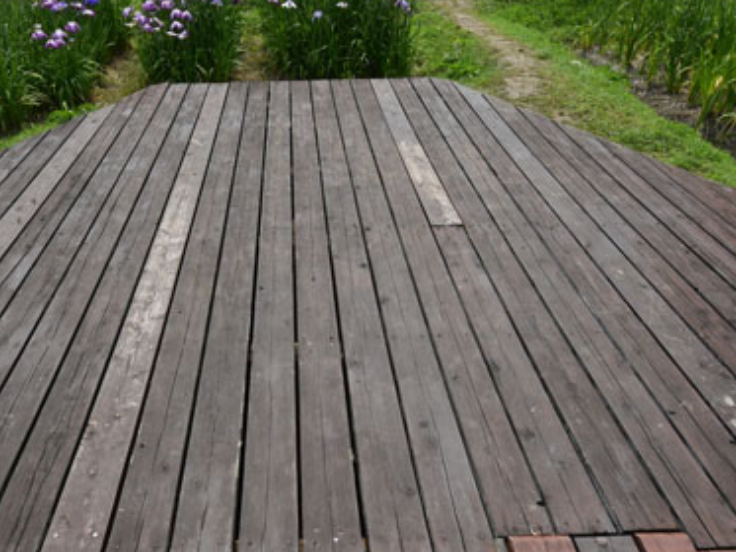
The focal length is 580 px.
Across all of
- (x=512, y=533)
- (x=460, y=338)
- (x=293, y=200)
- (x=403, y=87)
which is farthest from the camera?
(x=403, y=87)

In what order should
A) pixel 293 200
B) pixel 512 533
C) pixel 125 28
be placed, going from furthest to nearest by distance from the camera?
pixel 125 28
pixel 293 200
pixel 512 533

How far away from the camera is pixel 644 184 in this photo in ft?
12.2

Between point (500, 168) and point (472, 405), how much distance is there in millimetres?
2023

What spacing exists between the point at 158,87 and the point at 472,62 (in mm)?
3078

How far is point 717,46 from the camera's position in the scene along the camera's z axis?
5.13 meters

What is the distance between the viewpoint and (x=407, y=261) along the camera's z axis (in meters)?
2.80

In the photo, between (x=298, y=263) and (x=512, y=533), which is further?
(x=298, y=263)

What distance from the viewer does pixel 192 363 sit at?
2145 mm

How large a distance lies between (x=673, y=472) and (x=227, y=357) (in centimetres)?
152

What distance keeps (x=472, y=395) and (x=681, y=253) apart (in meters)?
1.57

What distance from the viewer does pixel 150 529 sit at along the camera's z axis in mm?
1589

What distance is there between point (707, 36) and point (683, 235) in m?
3.06

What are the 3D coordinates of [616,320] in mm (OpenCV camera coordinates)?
(997, 183, 2556)

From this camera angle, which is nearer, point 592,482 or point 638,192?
point 592,482

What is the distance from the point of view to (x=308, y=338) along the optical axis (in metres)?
2.31

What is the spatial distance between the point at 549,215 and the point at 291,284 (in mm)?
1503

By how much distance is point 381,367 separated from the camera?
7.23ft

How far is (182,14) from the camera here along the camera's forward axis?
505cm

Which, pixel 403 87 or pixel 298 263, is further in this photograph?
pixel 403 87

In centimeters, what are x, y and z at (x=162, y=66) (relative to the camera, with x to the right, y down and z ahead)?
(-189, -192, 516)

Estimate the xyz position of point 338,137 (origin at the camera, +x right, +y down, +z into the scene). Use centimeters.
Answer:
(-22, -95, 403)

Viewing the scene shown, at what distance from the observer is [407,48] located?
5.65 metres
